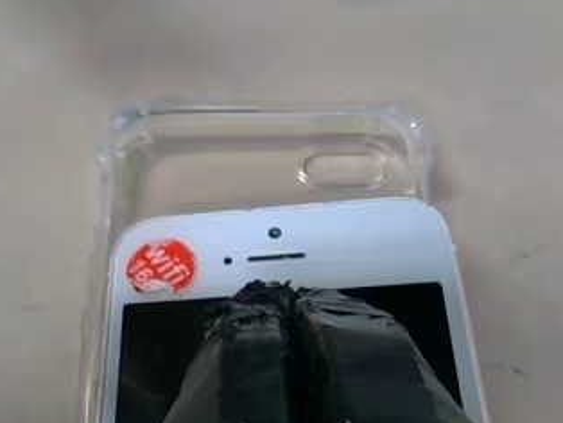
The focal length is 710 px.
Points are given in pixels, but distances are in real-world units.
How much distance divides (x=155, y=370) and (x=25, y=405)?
0.96 inches

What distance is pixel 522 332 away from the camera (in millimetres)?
123

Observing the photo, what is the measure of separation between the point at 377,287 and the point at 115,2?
0.084 m

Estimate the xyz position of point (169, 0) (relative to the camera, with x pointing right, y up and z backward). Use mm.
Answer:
(-24, 44, -151)

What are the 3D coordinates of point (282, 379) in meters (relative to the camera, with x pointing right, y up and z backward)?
(0.000, -0.017, -0.069)

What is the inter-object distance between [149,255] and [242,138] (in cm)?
3.4

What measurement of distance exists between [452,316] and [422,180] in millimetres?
34

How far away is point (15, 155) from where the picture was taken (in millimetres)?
130

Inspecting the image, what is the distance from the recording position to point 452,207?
0.134 m

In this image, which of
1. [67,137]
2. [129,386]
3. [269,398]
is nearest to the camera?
[269,398]

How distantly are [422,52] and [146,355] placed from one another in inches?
3.34

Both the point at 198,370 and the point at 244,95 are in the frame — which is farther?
the point at 244,95

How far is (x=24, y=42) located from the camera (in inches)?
5.60

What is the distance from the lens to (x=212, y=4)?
15.2 centimetres

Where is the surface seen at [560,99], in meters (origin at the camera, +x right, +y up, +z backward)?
(0.054, 0.022, -0.146)

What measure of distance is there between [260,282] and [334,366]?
4.5cm

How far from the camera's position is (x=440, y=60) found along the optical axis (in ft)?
0.490

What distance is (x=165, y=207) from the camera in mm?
131

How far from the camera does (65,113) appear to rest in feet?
0.445

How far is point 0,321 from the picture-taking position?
0.384 feet

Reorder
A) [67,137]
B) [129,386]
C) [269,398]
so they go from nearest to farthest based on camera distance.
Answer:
1. [269,398]
2. [129,386]
3. [67,137]

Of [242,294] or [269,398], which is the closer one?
[269,398]

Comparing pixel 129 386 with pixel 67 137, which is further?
pixel 67 137
